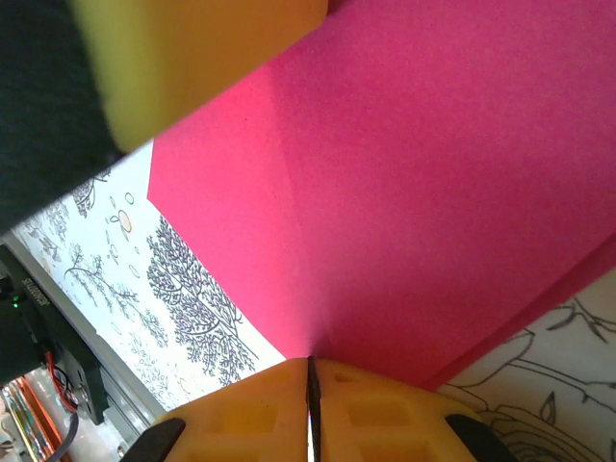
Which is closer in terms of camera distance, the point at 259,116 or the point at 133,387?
the point at 259,116

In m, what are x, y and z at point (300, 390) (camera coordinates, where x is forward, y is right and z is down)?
(0.072, -0.002, 0.031)

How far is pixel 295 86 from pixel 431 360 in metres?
0.06

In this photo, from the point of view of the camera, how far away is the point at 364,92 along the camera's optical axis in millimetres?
61

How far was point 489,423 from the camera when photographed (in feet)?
0.21

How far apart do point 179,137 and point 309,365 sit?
0.219 ft

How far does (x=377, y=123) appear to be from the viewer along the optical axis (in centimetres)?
6.1

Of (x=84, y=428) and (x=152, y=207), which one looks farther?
(x=84, y=428)

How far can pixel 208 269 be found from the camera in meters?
0.11

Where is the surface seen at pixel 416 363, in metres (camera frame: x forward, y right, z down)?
(0.071, 0.020, 0.025)

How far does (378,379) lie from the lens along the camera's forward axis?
7.6 cm

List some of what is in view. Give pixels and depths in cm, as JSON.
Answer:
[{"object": "paper", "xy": [433, 192], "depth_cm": 5.9}]

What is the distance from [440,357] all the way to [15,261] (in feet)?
1.28

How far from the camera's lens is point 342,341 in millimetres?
83

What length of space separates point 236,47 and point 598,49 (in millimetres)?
39

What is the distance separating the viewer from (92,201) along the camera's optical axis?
15.8 centimetres

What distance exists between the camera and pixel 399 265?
0.07m

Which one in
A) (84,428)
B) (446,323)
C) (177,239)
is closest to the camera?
(446,323)
